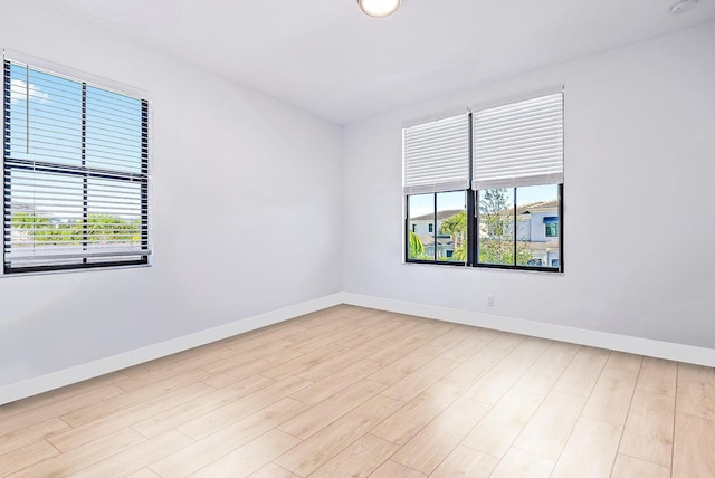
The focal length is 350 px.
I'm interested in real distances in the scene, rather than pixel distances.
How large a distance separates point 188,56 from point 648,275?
4612mm

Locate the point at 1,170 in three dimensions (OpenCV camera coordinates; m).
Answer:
(-2.37, -0.46, 2.32)

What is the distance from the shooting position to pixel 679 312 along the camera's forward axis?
116 inches

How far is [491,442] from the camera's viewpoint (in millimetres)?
1866

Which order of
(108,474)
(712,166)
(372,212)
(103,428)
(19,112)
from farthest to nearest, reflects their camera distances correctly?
(372,212) > (712,166) > (19,112) > (103,428) > (108,474)

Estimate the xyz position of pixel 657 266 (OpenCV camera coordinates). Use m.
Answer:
(2.62, 0.24, 3.04)

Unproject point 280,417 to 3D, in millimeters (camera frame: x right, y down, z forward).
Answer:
(-470, 1095, 2139)

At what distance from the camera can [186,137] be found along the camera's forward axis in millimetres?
3342

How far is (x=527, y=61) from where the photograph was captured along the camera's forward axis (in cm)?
342

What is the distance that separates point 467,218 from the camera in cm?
418

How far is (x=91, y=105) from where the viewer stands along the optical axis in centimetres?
274

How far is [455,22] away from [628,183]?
2116mm

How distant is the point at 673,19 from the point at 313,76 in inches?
122

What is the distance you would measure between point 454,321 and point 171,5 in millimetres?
4053

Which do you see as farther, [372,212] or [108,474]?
[372,212]

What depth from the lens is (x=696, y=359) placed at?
9.46 ft

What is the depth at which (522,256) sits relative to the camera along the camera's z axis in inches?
151

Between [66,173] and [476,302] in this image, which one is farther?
[476,302]

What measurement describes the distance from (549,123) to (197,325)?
4.10 meters

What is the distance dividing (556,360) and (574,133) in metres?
2.16

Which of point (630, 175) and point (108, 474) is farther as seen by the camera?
point (630, 175)

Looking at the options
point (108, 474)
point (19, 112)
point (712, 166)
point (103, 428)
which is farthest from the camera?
point (712, 166)

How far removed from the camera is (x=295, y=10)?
102 inches
